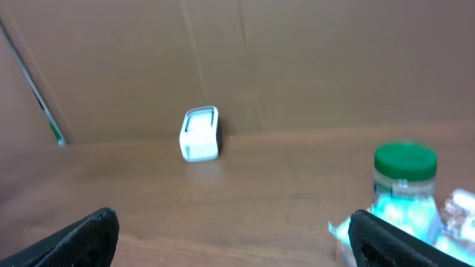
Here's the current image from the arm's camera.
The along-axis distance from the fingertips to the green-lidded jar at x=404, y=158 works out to 7.2 in.
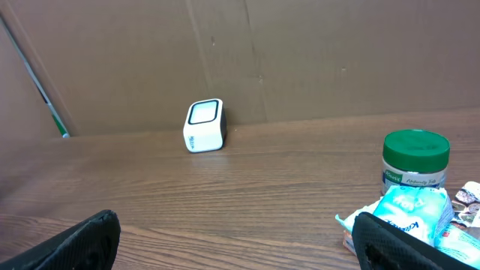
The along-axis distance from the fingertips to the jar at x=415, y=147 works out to 7.1 in.
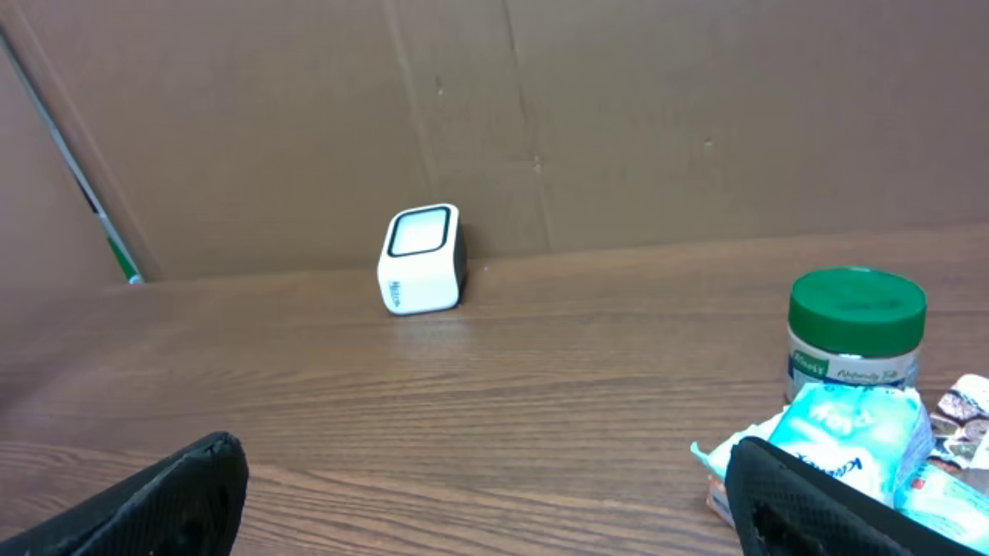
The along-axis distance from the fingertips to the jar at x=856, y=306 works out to 7.0 in.
